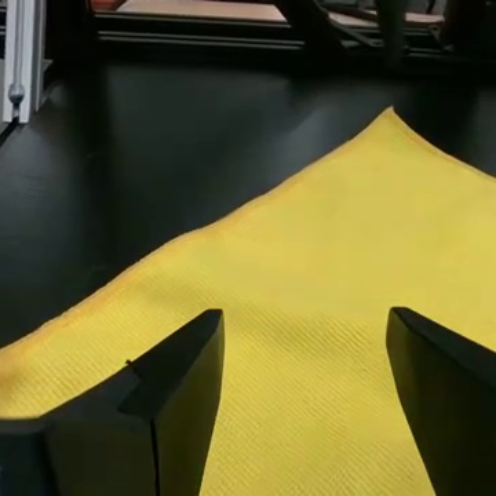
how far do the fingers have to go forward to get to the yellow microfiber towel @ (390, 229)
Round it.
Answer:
5 in
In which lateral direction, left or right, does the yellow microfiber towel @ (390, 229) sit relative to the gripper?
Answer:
Right
